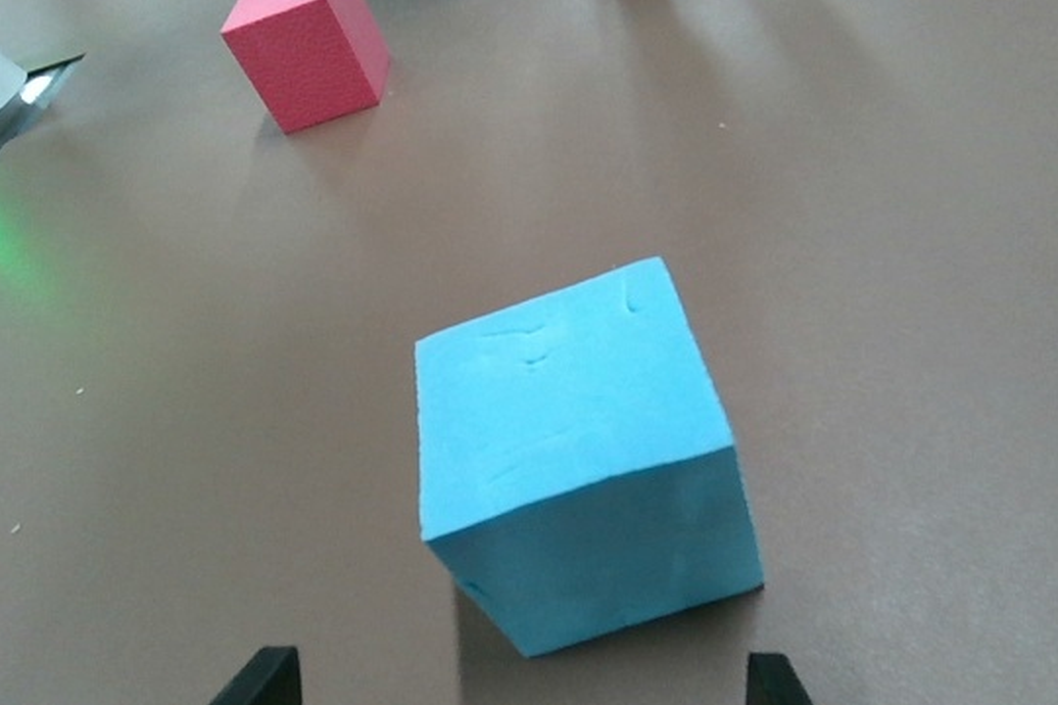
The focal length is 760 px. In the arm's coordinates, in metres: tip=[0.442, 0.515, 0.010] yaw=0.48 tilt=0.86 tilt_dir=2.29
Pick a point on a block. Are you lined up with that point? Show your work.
Block: at (582, 498)
Where the gripper would land if lowered vertically: (561, 702)
Gap right in the picture ~ 0.022 m
Gap up in the picture ~ 0.019 m
Picture right, in the arm's axes = (cos(yaw), sin(yaw)) = (cos(0.48), sin(0.48)) = (0.887, 0.462)
Picture up, in the arm's axes = (-sin(yaw), cos(yaw)) = (-0.462, 0.887)
Move = gap right * picture right + gap up * picture up = 0.022 * (0.887, 0.462) + 0.019 * (-0.462, 0.887) = (0.011, 0.027) m
Target = tip + move = (0.442, 0.515) + (0.011, 0.027) = (0.453, 0.542) m
Distance to move = sqrt(0.011**2 + 0.027**2) = 0.029 m
Lined up (within 0.02 m)? 0.029 >= 0.02, so no
